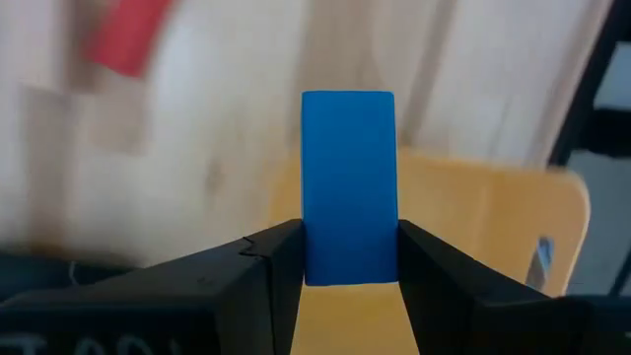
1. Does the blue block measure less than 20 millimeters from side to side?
nope
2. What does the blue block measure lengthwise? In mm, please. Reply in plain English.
I make the blue block about 62 millimeters.
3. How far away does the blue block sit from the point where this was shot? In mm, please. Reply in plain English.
Around 103 millimeters.
